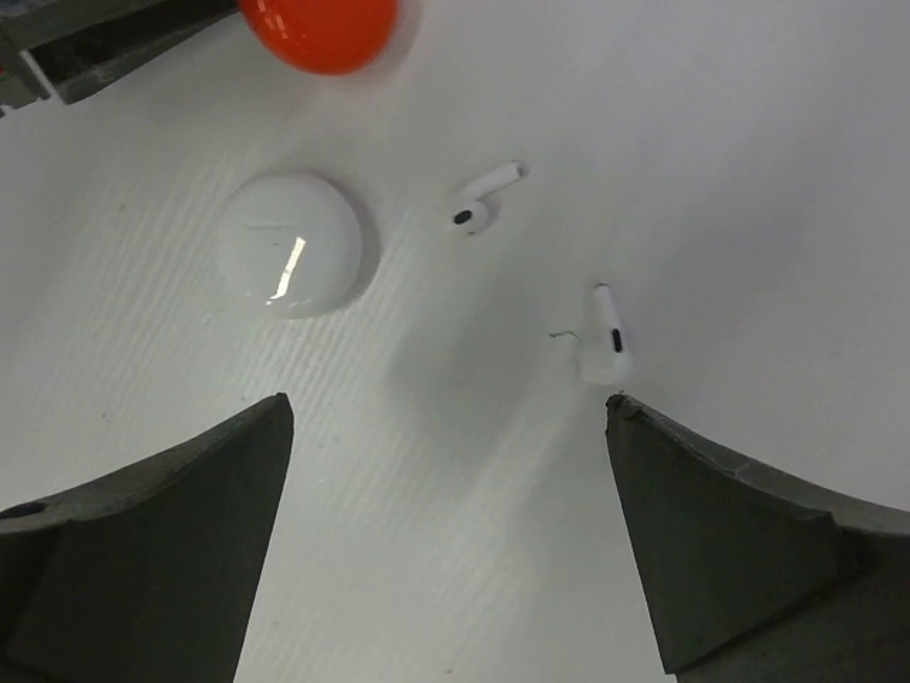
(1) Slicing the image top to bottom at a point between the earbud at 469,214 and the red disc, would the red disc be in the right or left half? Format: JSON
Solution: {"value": "left"}
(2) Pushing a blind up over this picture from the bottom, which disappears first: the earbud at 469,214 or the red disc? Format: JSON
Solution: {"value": "the earbud"}
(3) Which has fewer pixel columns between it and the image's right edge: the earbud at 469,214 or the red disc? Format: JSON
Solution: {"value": "the earbud"}
